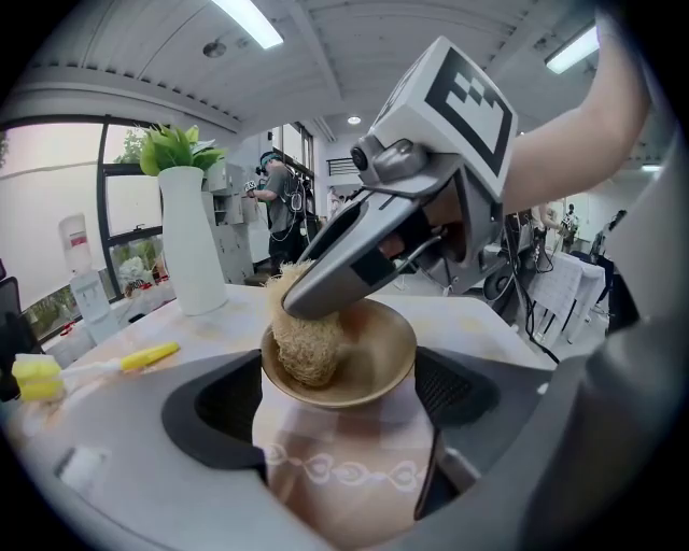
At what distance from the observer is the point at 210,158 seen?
0.664 feet

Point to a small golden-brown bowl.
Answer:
(371, 361)

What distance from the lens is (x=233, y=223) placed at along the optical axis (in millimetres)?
2004

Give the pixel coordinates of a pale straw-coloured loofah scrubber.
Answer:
(305,342)

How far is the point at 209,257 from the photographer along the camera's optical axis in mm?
233

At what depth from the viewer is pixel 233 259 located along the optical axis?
2.123m

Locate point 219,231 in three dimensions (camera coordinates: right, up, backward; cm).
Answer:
(-163.1, 54.7, -183.0)

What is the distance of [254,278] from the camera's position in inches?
96.99

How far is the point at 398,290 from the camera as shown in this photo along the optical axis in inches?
84.58

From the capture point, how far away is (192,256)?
0.200 m

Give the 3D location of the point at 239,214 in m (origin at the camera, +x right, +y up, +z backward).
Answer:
(-1.407, 0.806, -1.957)

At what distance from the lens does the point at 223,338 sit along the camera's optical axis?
0.546 ft
